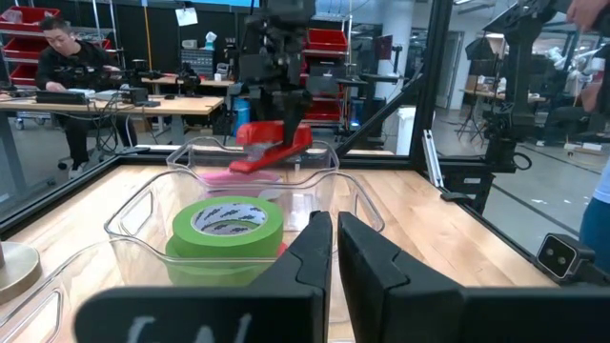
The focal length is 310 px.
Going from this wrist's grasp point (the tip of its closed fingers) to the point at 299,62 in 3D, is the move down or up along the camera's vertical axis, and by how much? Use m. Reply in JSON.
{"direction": "up", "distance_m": 0.190}

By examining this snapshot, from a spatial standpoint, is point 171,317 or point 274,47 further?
point 274,47

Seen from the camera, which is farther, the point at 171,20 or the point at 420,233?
the point at 171,20

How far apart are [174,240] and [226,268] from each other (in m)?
0.070

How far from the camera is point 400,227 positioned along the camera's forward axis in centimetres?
51.0

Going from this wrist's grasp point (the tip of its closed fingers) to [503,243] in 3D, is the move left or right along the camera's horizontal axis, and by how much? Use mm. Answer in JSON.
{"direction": "right", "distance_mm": 294}

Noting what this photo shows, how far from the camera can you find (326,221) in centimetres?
9.5

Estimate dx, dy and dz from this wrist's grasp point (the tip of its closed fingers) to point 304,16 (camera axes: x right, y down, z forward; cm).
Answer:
(-1.4, -22.9, 29.8)

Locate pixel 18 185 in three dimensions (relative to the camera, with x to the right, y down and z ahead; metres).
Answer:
(-2.345, 0.085, 2.477)

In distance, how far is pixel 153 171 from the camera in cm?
69.5

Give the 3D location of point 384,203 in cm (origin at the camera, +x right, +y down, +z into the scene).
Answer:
(14.9, 5.5, 59.8)

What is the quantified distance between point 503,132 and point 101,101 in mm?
2310

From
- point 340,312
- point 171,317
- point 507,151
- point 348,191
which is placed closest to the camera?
point 171,317

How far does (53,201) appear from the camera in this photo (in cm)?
52.1

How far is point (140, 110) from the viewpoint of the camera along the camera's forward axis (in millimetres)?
1925

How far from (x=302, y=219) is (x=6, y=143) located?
9.628 ft

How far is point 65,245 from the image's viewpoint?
1.359 ft

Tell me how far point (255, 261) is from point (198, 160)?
488 mm

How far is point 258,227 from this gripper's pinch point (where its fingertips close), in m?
0.236

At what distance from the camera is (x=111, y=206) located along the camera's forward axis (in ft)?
1.727

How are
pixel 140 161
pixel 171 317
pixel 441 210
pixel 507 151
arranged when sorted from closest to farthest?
pixel 171 317 → pixel 441 210 → pixel 140 161 → pixel 507 151

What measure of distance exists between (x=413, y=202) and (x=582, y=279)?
0.281 meters

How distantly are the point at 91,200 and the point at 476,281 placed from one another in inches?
24.48

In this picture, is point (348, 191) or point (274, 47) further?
point (348, 191)

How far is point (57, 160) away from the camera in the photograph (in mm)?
3113

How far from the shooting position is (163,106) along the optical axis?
2.062 metres

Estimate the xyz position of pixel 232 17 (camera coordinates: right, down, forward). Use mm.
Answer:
(-881, -1834, 3575)
